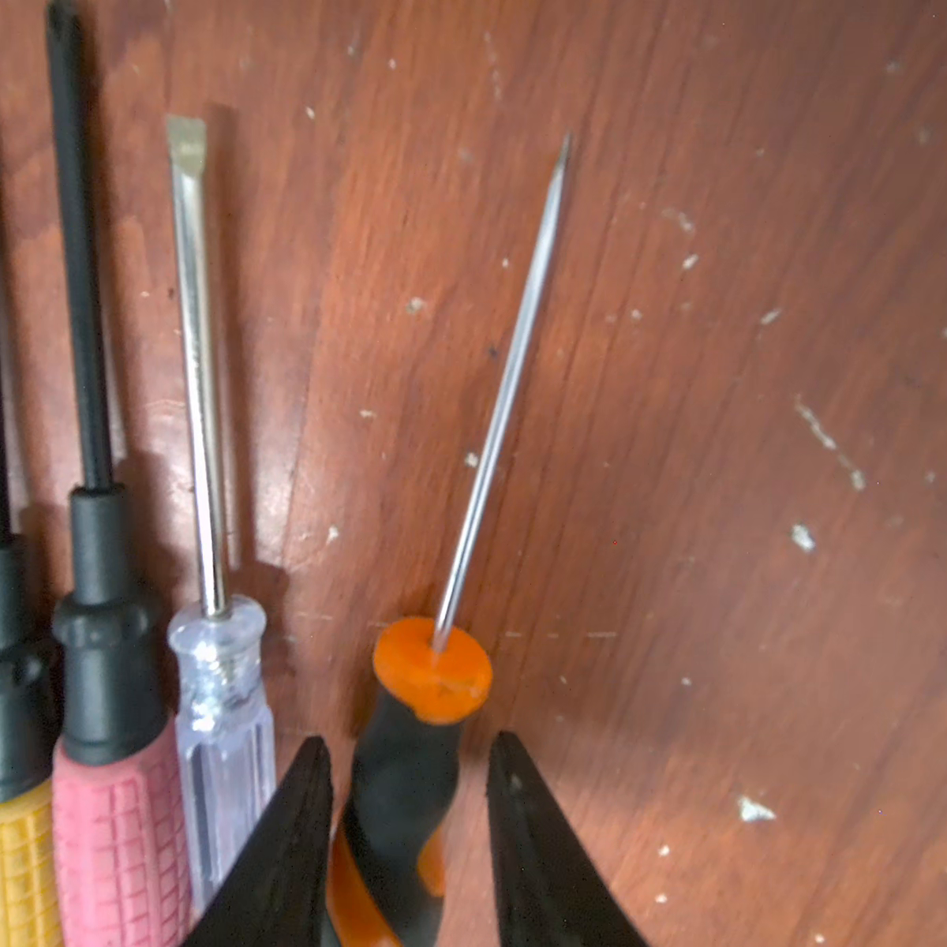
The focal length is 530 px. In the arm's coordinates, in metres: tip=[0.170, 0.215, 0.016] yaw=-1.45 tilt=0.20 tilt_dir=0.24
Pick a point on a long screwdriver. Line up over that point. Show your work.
Long screwdriver: at (385, 896)
Where the gripper would land: (425, 772)
Error right in the picture ≈ -0.007 m
Error up in the picture ≈ -0.015 m
Picture right, in the arm's axes = (cos(yaw), sin(yaw)) = (cos(-1.45), sin(-1.45)) = (0.121, -0.993)
Picture up, in the arm's axes = (-sin(yaw), cos(yaw)) = (0.993, 0.121)
Move = error right * picture right + error up * picture up = -0.007 * (0.121, -0.993) + (-0.015) * (0.993, 0.121) = (-0.016, 0.005) m
New position = tip + move = (0.170, 0.215) + (-0.016, 0.005) = (0.154, 0.220) m
Length of the move = sqrt((-0.016)^2 + 0.005^2) = 0.017 m
Lined up to begin with (within 0.02 m)? 0.017 < 0.02, so yes
